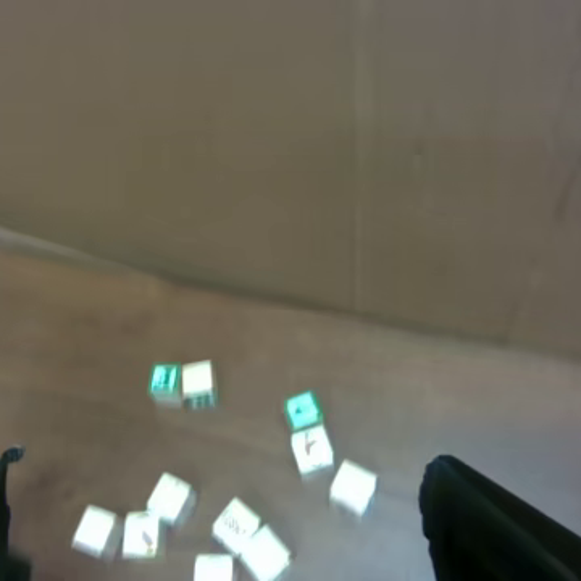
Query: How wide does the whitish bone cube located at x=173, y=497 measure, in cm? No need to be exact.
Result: 4 centimeters
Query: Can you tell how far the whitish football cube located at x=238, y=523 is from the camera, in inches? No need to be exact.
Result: 17 inches
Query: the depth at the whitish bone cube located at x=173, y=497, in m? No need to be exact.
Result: 0.46 meters
